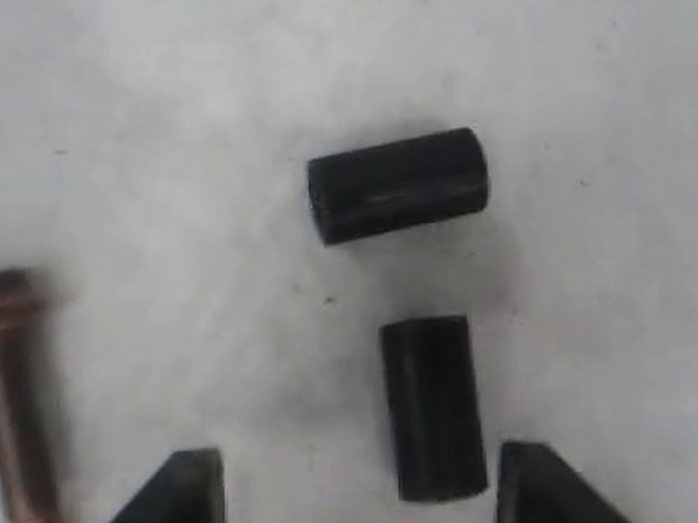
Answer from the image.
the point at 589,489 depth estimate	10 centimeters.
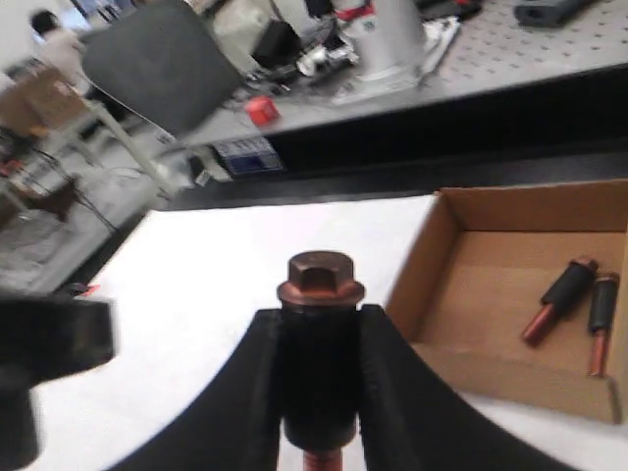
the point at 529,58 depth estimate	56 centimeters.
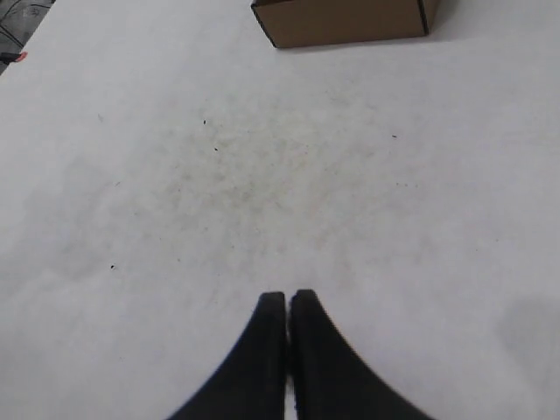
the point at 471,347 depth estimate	21 centimeters.
